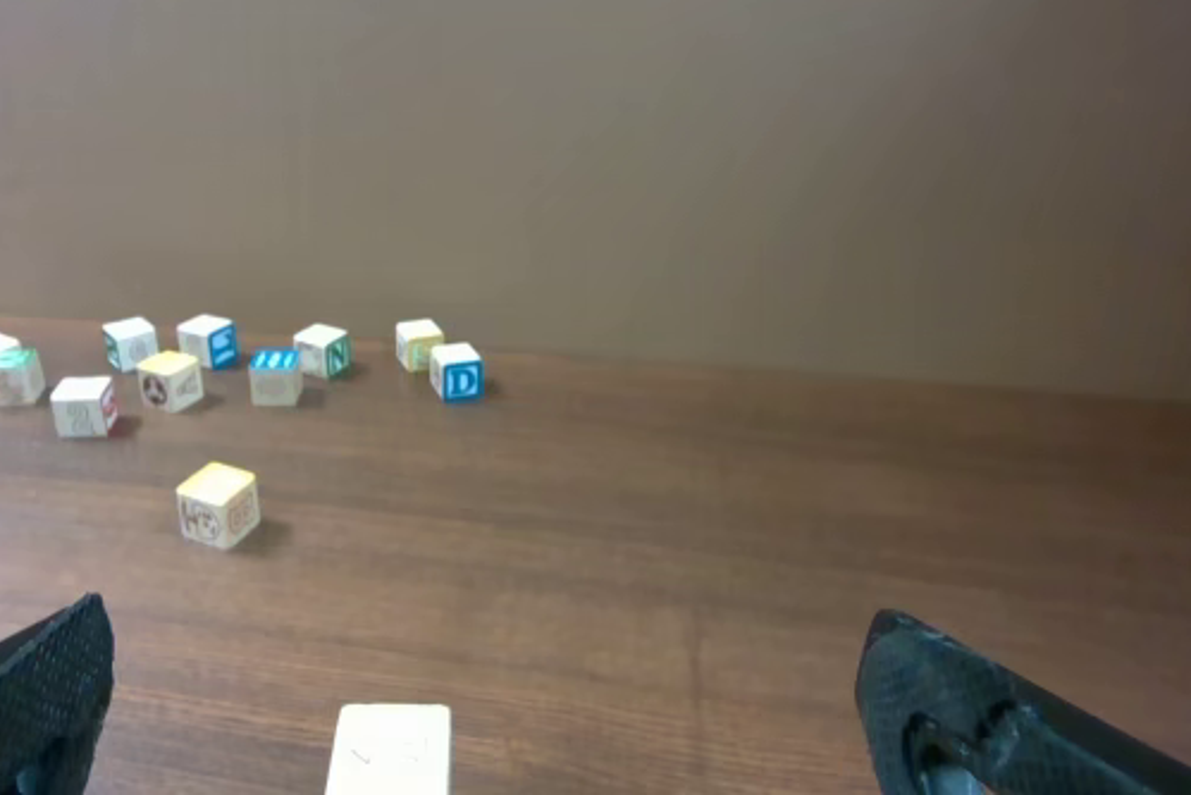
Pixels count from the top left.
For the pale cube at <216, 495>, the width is 0.039 m.
